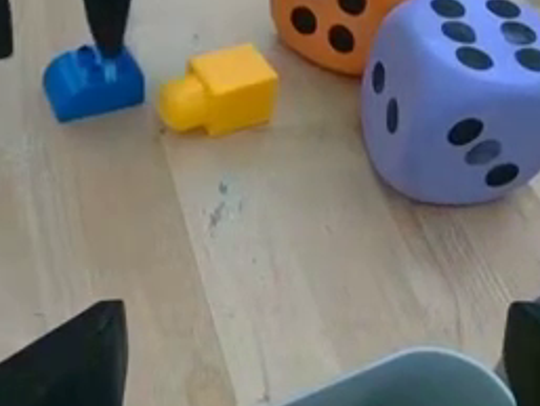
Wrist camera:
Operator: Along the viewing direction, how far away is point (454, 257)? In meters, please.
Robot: 0.325 meters
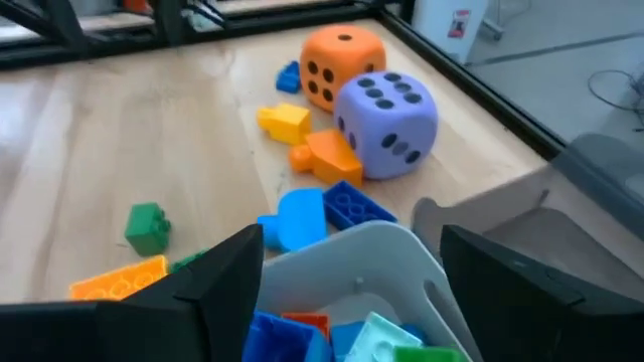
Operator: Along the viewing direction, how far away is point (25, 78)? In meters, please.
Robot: 0.458 meters
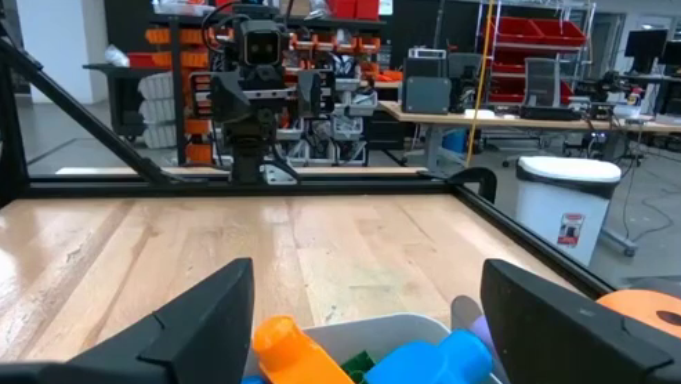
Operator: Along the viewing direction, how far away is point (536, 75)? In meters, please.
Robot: 3.575 meters
